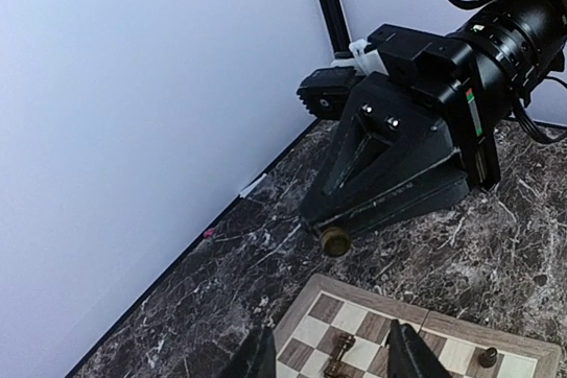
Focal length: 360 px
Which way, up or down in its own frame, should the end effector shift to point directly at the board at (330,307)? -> down
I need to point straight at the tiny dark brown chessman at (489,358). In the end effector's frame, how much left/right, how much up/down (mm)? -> 142 millimeters right, then 181 millimeters down
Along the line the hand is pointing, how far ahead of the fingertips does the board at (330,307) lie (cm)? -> 20.2 centimeters
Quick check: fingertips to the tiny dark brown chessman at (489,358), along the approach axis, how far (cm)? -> 9.8 centimeters
